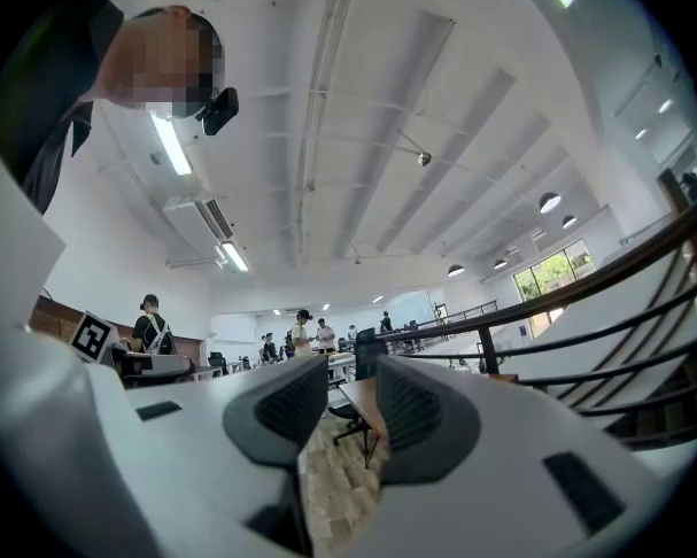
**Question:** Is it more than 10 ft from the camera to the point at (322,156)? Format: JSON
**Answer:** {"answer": false}

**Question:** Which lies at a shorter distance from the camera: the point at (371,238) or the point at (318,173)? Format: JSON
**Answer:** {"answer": "point at (318,173)"}

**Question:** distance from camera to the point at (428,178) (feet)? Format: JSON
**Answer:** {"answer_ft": 10.1}

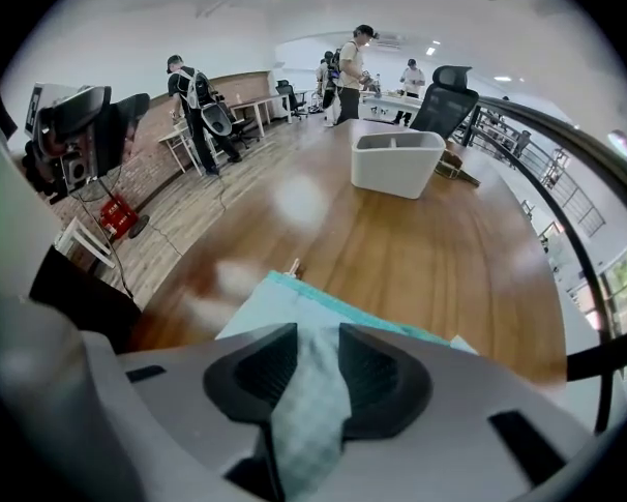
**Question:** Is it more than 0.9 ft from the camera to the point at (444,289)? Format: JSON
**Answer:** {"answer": false}

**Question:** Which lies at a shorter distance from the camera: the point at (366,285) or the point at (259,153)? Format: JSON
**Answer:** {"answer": "point at (366,285)"}

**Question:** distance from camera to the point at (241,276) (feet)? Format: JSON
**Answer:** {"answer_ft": 0.5}

